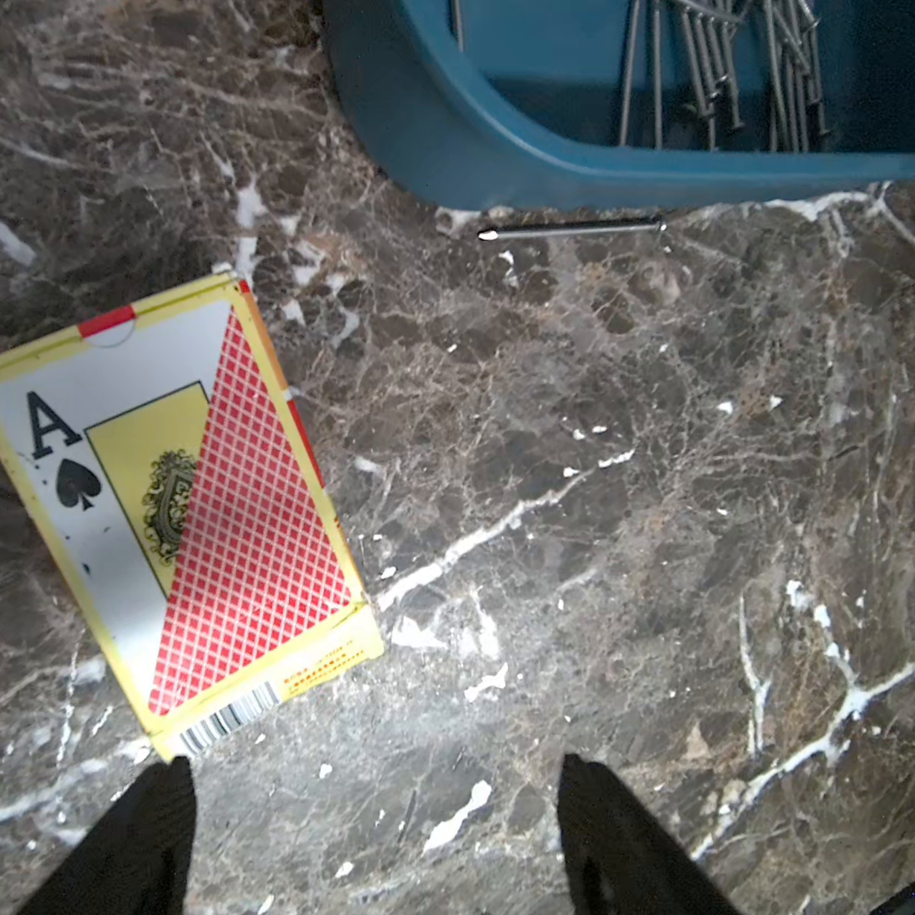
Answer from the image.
Question: Sideways move to line up with the playing-card box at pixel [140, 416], please. I need it in millimetres. A rough figure will do.
Answer: Left: 57 mm

Question: Let me know the depth of the playing-card box. I need it in millimetres. A rough figure will do.
Answer: About 134 mm

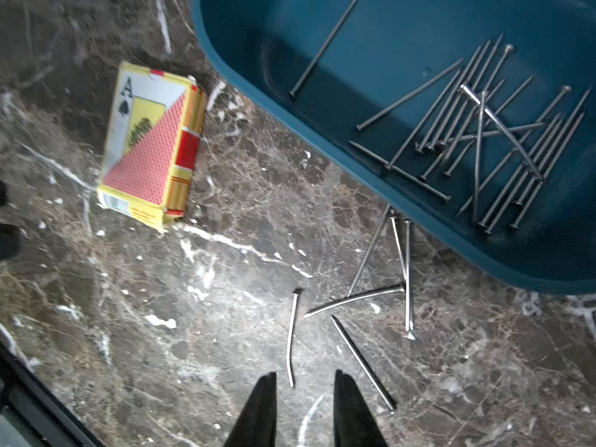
Question: Sideways move to line up with the teal-blue plastic tub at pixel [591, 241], please. I need it in millimetres. A rough figure will do.
Answer: Right: 141 mm

Question: Let me know the depth of the teal-blue plastic tub. I need it in millimetres. A rough figure will do.
Answer: About 127 mm

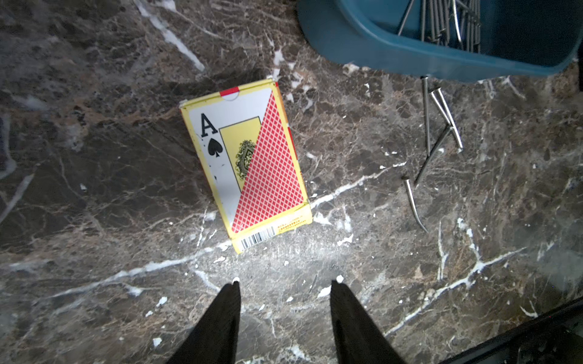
Question: Sideways move to line up with the playing-card box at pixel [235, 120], please. I need it in millimetres. A rough figure will do.
Answer: Left: 34 mm

Question: Let me know the depth of the playing-card box. I need it in millimetres. A rough figure will do.
Answer: About 138 mm

